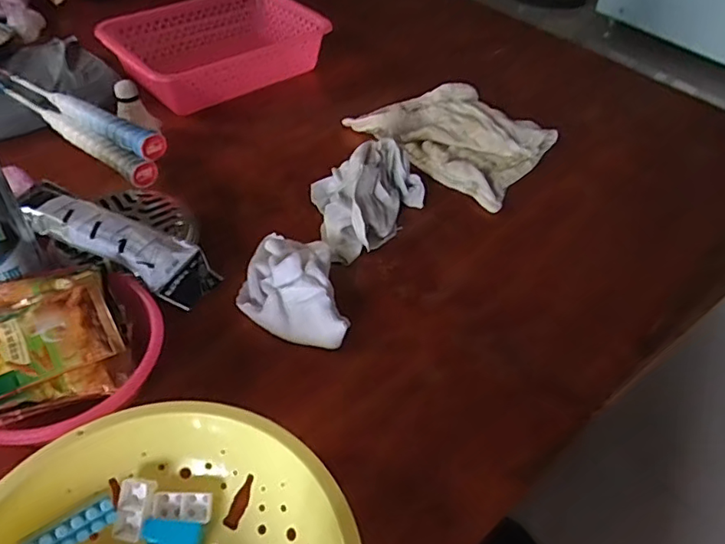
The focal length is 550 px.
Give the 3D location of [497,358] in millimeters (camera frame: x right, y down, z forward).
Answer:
(125, 80, 514)

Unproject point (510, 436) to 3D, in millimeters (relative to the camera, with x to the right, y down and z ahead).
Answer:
(125, 139, 466)

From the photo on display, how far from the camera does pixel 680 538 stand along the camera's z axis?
124.6cm

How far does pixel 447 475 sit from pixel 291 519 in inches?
5.22

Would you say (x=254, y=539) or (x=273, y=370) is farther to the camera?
(x=273, y=370)

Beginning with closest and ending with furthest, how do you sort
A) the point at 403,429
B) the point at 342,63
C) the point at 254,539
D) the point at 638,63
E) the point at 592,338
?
the point at 254,539 < the point at 403,429 < the point at 592,338 < the point at 342,63 < the point at 638,63

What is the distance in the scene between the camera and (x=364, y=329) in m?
0.537

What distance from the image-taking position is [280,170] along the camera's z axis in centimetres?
69.1

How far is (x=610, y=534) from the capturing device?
124.2 centimetres

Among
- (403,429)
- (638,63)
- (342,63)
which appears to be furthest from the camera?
(638,63)

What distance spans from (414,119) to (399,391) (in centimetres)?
43.5

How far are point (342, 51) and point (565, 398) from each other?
2.359 ft

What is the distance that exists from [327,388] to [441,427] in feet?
0.344

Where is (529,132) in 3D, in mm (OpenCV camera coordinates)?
(231, -193, 764)

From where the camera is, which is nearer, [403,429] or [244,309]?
[403,429]

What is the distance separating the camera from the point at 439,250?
0.629 meters

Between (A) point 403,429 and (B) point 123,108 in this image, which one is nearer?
(A) point 403,429

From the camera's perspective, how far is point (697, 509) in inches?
49.02

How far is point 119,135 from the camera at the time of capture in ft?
2.004

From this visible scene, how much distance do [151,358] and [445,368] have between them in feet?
0.846

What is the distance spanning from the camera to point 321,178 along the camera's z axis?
68.3 centimetres

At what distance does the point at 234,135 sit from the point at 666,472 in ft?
3.909

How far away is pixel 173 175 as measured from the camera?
0.693 m
